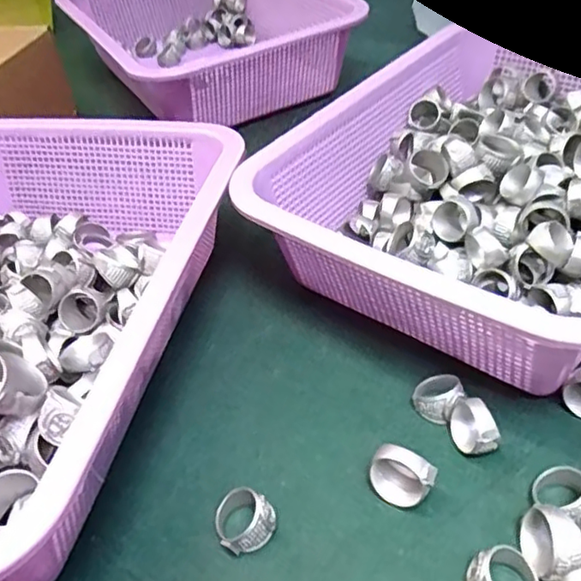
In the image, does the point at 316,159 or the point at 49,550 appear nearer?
the point at 49,550

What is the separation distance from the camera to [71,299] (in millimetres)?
360

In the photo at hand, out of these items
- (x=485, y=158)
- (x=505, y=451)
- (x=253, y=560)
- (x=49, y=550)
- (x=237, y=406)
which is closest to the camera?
(x=49, y=550)

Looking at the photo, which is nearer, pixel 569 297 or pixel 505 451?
pixel 505 451

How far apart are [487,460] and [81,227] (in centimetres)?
30.1

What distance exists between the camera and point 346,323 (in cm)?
37.7

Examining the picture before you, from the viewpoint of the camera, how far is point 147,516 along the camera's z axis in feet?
0.964

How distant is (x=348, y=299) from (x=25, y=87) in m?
0.380

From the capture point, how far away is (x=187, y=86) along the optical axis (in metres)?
0.504

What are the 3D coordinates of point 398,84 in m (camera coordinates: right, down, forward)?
(0.076, -0.146, 0.444)

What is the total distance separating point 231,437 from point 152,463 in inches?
1.61

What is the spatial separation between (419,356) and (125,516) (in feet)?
0.558

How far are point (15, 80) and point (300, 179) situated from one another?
306 millimetres

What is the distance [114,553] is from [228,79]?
0.382 m

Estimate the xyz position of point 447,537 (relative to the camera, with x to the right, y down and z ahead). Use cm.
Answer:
(6.7, 10.6, 27.6)

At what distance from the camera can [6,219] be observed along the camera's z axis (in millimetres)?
444

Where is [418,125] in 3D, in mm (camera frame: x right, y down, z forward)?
(93, -120, 458)

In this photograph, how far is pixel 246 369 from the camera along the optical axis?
1.168 feet

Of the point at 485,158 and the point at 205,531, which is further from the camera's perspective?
the point at 485,158

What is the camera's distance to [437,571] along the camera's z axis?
266mm

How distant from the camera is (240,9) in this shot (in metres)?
0.714

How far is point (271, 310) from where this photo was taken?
0.393 meters

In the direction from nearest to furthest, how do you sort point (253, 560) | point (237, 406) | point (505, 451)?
point (253, 560) < point (505, 451) < point (237, 406)
